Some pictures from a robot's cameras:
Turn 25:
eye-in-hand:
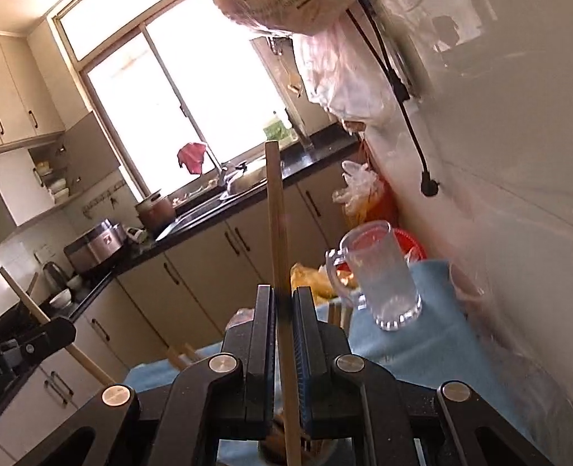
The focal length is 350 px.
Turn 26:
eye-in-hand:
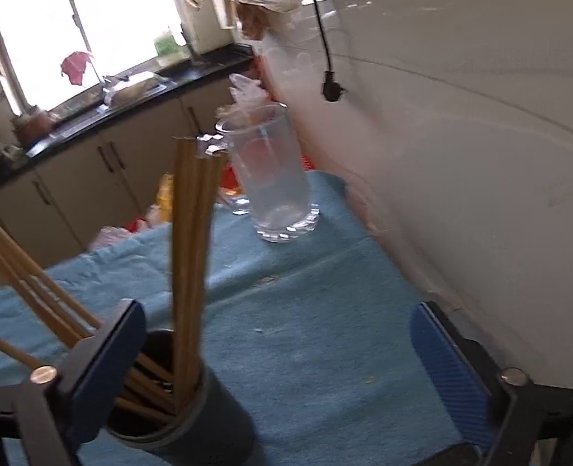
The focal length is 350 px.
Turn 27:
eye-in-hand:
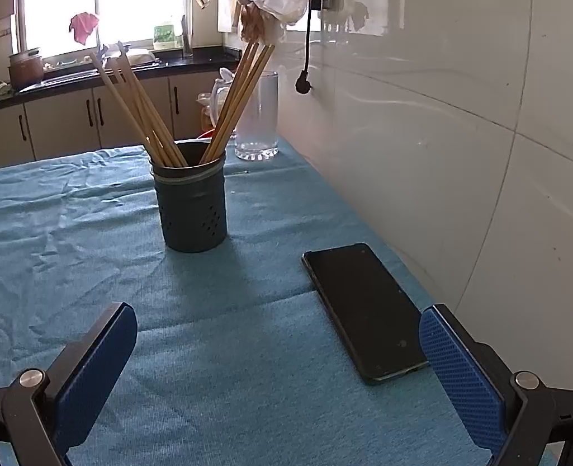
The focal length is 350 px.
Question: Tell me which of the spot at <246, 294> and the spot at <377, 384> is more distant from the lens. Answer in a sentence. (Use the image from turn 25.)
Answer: Out of the spot at <246, 294> and the spot at <377, 384>, the one further from the camera is the spot at <246, 294>.

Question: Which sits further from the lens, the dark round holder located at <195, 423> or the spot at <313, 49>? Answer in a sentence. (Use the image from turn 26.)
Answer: Of the spot at <313, 49> and the dark round holder located at <195, 423>, the one farther from the camera is the spot at <313, 49>.

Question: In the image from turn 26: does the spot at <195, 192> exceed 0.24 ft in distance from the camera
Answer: yes

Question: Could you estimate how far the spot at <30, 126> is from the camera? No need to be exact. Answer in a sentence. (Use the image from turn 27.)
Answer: Along the camera's viewing axis, the spot at <30, 126> is 4 ft out.

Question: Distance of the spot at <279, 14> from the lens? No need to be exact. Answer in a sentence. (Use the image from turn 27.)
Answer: The estimated depth of the spot at <279, 14> from the camera is 2 ft.

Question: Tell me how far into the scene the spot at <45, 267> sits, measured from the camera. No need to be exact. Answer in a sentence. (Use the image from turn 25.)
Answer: The spot at <45, 267> appears at a camera distance of 6 ft.

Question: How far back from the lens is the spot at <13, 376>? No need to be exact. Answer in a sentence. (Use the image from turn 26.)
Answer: In camera coordinates, the spot at <13, 376> has a depth of 1 ft.

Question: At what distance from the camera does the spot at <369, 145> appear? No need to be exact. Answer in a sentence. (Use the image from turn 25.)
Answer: The picture puts the spot at <369, 145> at a depth of 4 ft.

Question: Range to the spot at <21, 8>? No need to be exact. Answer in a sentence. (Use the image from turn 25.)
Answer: Relative to the camera, the spot at <21, 8> sits at a depth of 5 ft.

